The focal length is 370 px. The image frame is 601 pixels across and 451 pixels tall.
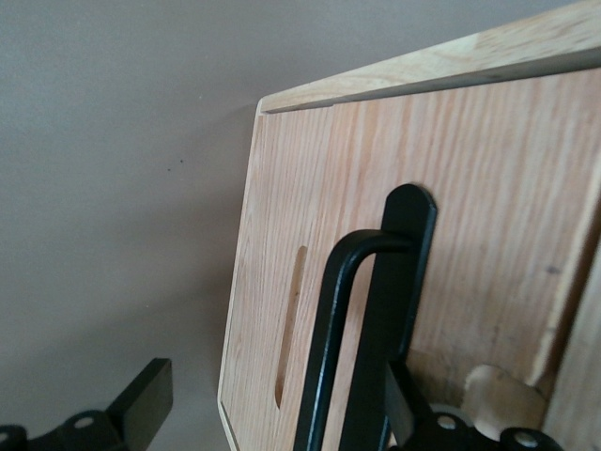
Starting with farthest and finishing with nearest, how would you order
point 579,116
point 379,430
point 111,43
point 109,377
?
point 109,377
point 111,43
point 379,430
point 579,116

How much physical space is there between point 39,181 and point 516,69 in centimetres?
33.2

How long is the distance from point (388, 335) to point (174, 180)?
0.26 metres

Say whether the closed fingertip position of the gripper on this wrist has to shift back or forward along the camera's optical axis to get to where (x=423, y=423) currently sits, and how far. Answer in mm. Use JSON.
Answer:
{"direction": "back", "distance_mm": 60}

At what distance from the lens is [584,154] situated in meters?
0.10

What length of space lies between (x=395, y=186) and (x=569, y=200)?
0.07 metres

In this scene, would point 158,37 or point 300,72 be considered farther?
point 300,72

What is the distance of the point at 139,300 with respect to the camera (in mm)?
347

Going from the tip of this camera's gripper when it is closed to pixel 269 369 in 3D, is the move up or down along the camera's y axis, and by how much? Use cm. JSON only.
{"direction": "down", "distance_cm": 5.4}

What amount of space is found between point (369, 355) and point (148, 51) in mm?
295

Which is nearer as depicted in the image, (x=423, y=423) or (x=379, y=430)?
(x=423, y=423)

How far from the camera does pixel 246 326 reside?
1.087 ft

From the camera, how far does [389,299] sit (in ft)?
0.50

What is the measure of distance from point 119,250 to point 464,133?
0.998 ft

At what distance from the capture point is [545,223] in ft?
0.34

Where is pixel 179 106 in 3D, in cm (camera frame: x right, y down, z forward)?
(-10.9, -11.0, 32.2)

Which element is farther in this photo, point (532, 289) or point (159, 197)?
point (159, 197)

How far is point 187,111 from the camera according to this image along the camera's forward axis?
0.33m

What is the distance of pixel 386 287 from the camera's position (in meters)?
0.16

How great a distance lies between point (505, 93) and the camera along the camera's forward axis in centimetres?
11.9

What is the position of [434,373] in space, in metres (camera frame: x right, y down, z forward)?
(0.049, 0.054, 0.136)

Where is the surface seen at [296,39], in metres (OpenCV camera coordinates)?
(-0.007, -0.184, 0.351)

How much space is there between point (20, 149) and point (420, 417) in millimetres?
332

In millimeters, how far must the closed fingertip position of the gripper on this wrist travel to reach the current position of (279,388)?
114

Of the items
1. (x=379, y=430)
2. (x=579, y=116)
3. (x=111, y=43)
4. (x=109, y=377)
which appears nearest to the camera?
(x=579, y=116)

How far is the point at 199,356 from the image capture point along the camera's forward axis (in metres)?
0.39

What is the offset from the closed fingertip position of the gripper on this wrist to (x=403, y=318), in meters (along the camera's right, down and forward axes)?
(0.052, -0.017, -0.017)
